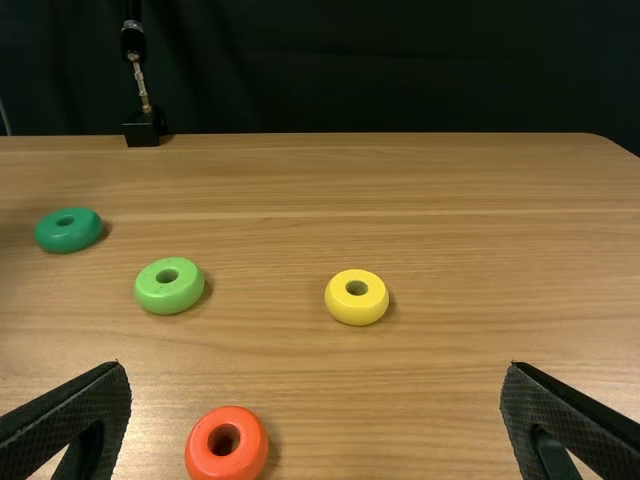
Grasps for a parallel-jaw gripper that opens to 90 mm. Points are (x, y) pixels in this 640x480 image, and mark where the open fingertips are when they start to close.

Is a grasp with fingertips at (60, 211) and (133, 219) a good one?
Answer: No

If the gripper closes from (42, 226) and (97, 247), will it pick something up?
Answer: Yes

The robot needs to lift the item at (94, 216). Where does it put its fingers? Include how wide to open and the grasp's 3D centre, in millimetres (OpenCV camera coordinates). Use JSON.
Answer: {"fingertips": [[26, 250], [113, 221]], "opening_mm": 79, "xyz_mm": [-237, -6, 378]}

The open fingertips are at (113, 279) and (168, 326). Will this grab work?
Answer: No

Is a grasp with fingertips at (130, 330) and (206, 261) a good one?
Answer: Yes

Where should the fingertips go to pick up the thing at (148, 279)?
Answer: [[123, 307], [216, 278]]

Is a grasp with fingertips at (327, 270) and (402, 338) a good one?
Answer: Yes

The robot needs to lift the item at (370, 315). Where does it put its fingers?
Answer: [[312, 299], [400, 308]]

